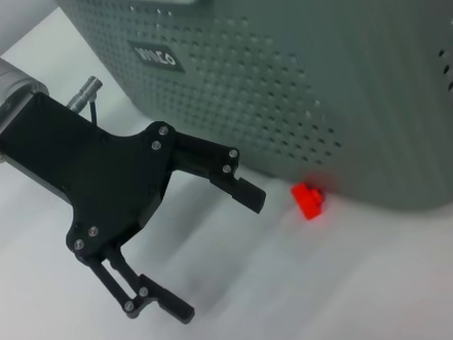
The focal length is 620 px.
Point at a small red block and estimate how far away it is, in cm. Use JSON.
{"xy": [308, 199], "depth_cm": 37.5}
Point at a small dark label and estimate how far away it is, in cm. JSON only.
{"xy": [154, 59], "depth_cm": 40.7}
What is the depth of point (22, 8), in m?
0.924
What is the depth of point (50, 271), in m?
0.470
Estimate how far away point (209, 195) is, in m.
0.441
